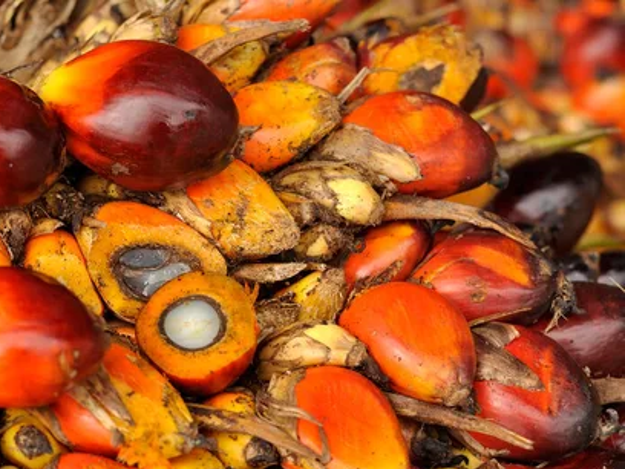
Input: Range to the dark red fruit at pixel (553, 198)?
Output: Roughly 34.1 cm.
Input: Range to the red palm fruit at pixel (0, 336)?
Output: Roughly 23.8 cm.
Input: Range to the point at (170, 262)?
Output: Roughly 27.3 cm.
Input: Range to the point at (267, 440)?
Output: Roughly 25.9 cm.
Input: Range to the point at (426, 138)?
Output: Roughly 29.2 cm.
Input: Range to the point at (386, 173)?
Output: Roughly 29.0 cm.
